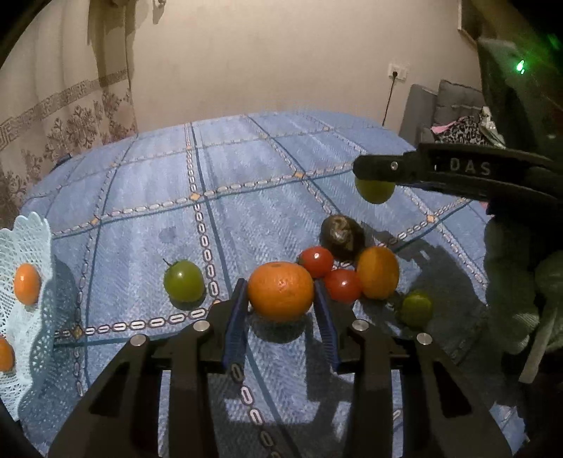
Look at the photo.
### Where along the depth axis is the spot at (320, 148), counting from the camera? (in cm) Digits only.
31.7

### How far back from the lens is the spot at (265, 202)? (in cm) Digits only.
22.4

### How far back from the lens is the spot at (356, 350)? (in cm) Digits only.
6.5

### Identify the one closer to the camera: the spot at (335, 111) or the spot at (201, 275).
spot at (201, 275)

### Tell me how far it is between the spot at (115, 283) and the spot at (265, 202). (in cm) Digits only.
16.5

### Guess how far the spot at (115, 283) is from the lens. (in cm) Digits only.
13.9

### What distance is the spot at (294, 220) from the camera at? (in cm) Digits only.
20.9

